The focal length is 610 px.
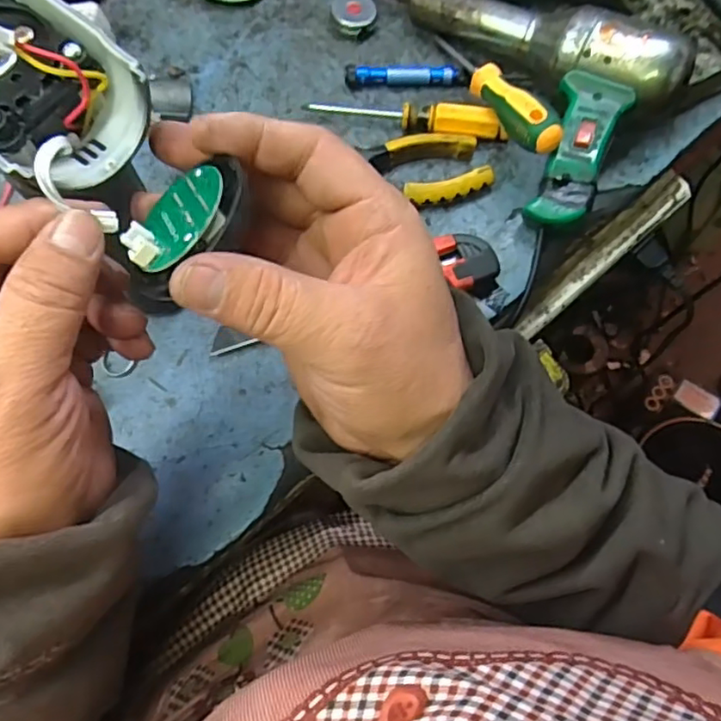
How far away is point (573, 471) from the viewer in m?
0.256

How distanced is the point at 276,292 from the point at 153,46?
383 mm

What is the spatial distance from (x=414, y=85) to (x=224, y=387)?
0.871ft

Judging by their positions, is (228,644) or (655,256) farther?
(655,256)

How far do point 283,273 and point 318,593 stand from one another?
8.54 inches

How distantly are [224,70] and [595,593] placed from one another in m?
0.436

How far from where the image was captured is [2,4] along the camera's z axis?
231mm

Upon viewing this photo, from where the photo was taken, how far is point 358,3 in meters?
0.468

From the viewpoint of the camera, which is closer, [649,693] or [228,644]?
[649,693]

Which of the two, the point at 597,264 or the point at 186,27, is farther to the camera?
the point at 186,27

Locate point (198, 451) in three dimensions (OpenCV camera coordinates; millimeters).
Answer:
(-97, 55, 366)

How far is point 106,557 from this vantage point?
21.0 cm

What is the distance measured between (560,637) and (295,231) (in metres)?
0.199

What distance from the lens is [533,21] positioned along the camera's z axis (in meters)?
0.426

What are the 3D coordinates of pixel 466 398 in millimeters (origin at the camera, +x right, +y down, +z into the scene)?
(38, 14, 219)

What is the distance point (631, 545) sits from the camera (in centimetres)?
26.8

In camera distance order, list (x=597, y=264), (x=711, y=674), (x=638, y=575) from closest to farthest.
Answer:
(x=711, y=674), (x=638, y=575), (x=597, y=264)

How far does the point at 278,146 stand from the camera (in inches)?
8.78

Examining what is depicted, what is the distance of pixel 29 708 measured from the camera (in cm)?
20.8

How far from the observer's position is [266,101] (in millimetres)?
457

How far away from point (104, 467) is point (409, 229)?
0.506 ft

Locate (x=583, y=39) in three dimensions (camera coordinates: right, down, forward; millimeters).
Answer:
(147, -211, 401)

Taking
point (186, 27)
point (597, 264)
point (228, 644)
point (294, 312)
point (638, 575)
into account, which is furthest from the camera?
point (186, 27)
